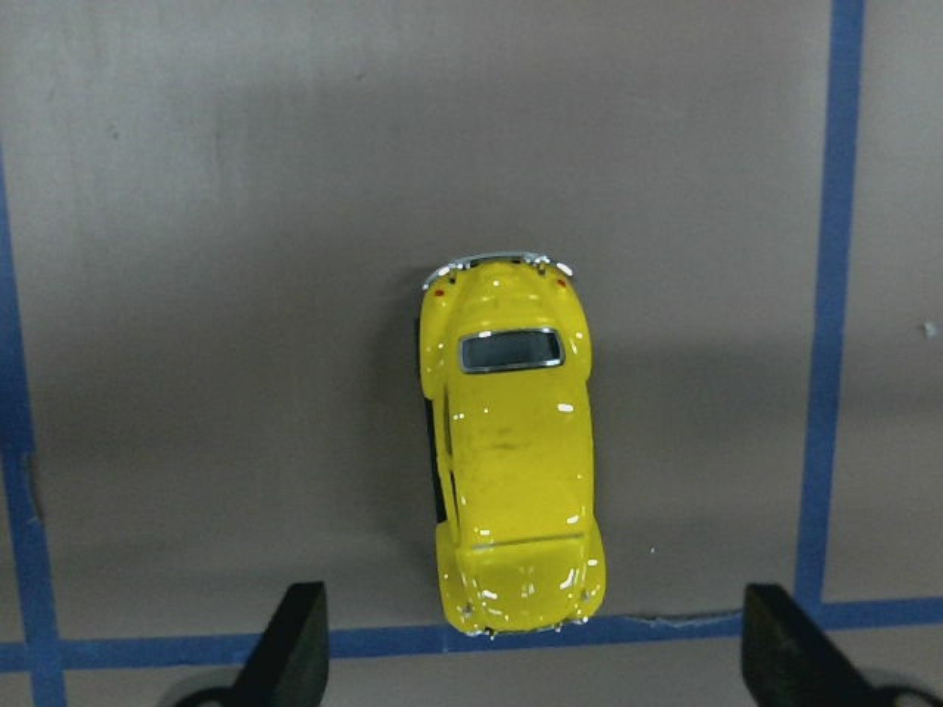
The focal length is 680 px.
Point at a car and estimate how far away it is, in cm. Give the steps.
Pixel: (506, 346)
Edge pixels: (496, 254), (529, 630)
Apparent size = √((529 - 496)² + (630 - 254)²) = 377 px
Actual size ≈ 10.5 cm
Depth = focal length · actual size / apparent size = 680 · 10.5 / 377 = 18.9 cm
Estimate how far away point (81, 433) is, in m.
0.20
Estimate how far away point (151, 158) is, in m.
0.18
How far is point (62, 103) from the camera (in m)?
0.18
